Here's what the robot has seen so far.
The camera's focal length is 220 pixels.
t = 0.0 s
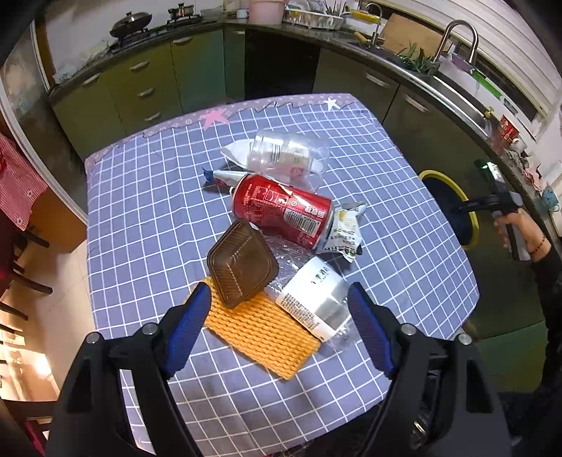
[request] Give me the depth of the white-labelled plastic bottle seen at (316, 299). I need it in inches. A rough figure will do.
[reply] 7 inches.
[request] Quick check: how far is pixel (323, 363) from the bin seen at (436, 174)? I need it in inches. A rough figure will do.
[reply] 21 inches.
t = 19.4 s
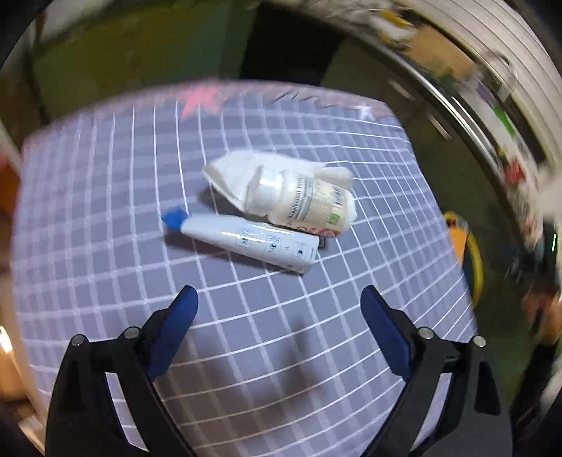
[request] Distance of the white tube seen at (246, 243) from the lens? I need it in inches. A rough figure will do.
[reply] 6 inches.
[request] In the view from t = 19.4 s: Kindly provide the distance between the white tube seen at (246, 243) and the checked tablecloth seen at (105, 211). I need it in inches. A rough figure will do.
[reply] 5 inches.
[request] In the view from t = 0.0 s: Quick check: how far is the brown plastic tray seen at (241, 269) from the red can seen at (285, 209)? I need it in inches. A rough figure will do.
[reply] 3 inches.
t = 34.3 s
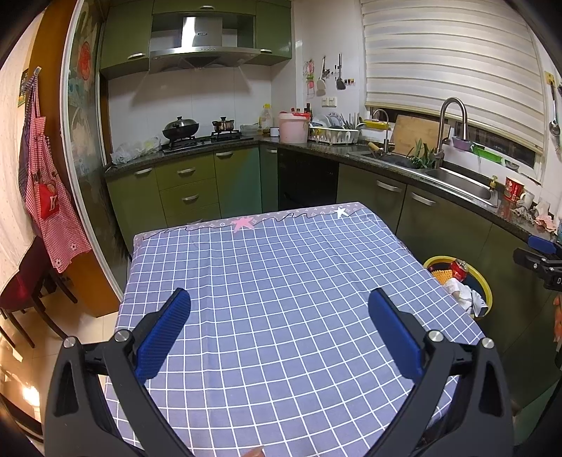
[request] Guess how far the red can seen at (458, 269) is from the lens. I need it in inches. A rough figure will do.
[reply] 16 inches.
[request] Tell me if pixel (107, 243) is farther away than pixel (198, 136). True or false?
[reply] False.
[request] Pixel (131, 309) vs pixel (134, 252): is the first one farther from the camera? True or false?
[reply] False.
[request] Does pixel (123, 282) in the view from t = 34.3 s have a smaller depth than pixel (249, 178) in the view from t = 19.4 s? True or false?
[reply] False.
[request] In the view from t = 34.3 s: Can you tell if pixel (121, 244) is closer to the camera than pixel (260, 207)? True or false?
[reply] True.
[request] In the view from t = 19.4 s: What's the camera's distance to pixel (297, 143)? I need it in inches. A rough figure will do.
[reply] 9 inches.
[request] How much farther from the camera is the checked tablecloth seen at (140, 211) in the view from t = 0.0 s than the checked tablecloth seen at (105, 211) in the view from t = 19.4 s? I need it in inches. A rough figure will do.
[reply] 5 inches.
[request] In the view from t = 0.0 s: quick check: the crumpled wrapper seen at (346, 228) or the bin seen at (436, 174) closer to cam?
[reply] The crumpled wrapper.
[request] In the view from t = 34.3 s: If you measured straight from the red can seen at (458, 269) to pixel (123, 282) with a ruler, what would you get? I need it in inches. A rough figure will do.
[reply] 65 inches.
